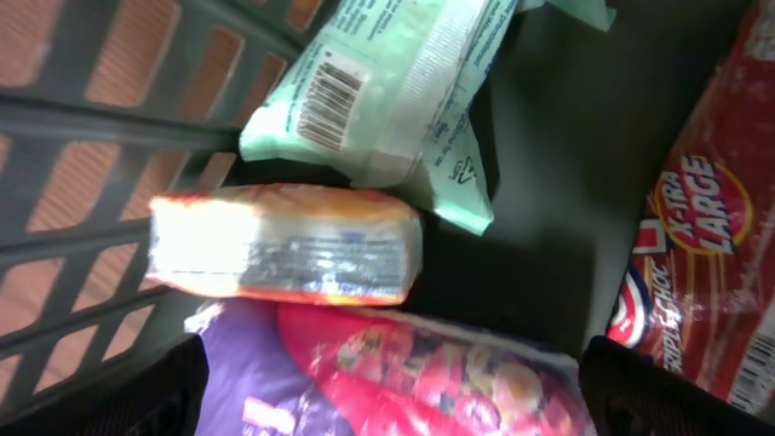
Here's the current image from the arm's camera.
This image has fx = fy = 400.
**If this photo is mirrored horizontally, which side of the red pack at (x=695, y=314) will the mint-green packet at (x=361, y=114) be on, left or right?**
Right

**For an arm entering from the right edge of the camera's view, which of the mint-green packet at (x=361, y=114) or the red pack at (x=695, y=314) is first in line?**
The red pack

